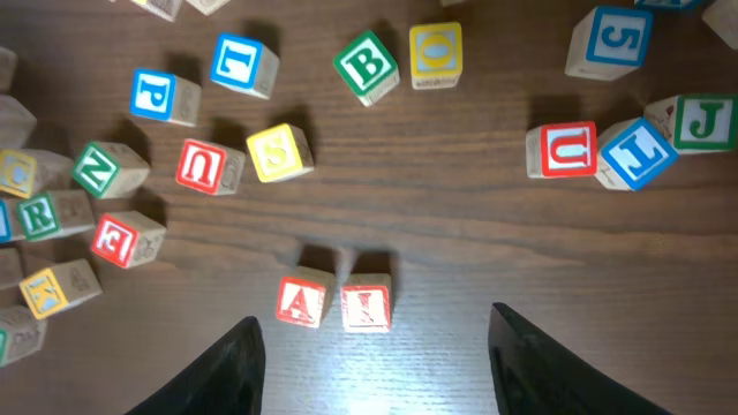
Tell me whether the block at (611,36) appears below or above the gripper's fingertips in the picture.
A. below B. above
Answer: B. above
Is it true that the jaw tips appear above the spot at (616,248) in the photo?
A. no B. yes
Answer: A. no
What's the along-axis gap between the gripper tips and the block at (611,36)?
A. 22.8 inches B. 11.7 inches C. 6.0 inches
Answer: C. 6.0 inches
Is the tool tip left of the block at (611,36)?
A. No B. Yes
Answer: B. Yes
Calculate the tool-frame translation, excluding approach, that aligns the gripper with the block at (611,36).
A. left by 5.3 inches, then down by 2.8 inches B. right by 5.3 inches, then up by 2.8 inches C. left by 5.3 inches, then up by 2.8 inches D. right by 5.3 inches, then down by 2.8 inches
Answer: B. right by 5.3 inches, then up by 2.8 inches
